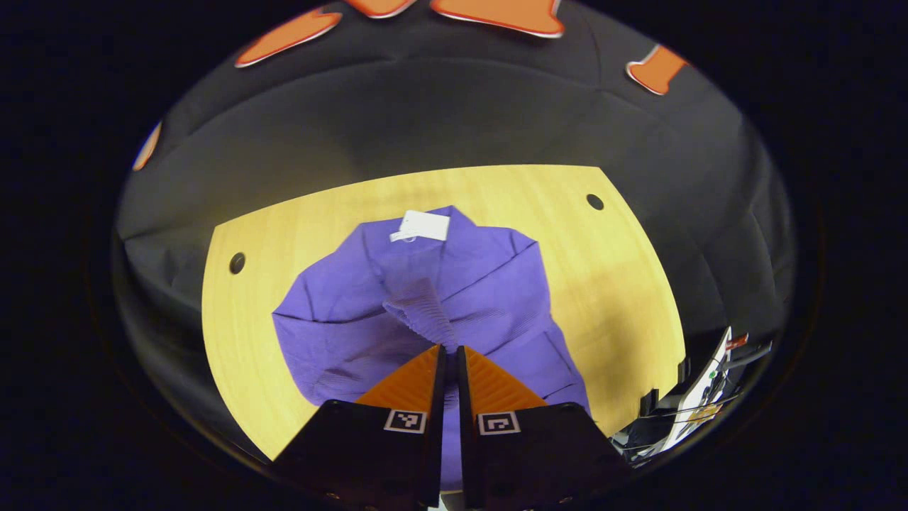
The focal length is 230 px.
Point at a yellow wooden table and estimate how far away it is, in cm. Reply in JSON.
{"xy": [623, 283], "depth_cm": 34.3}
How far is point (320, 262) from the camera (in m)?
0.324
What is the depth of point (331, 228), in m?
0.369
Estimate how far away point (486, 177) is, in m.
0.436
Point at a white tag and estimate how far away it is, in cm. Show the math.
Location: (420, 225)
Endpoints: (400, 226), (448, 224)
Size in pixels = sqrt((448 - 400)^2 + (226 - 224)^2) = 48 px
Actual size: about 7.8 cm
Distance = focal length * actual size / size in pixels = 230 * 7.8 / 48 = 37.4 cm
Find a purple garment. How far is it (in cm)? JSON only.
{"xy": [490, 298], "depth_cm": 29.9}
